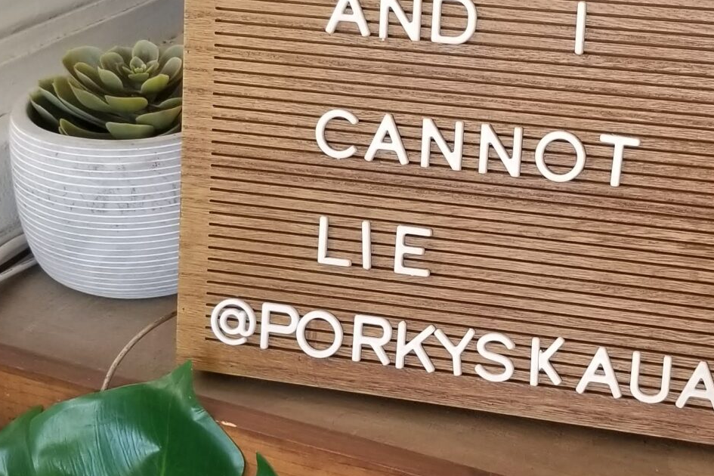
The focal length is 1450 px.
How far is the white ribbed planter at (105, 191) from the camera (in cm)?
87.9
